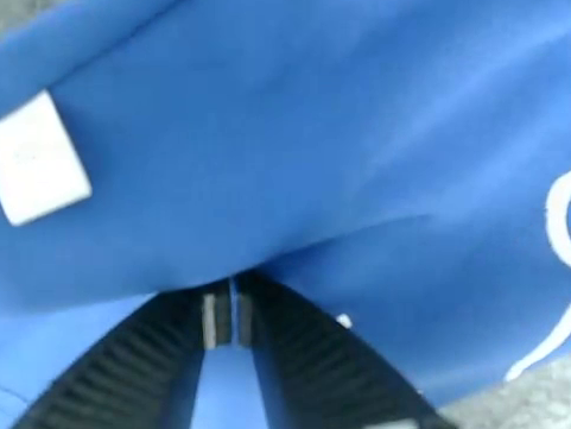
how far away is the spot at (236, 33) from the camera in this shot
(in millimeters) 93
how far away is the blue shirt at pixel (360, 118) from the camera in this shot
(in millimeters) 104
how far away is the spot at (148, 113) from the camera in this shot
(in millimeters) 98
how far away is the spot at (74, 212) from the camera in this shot
(in millimeters) 106
how far away is the spot at (521, 316) from the camera in this shot
(in millimeters) 131
how far away is the spot at (188, 376) from the camera in this shot
(in millimeters) 100
If I'm looking through this camera, how far away is the spot at (346, 252)? (in millimeters) 122
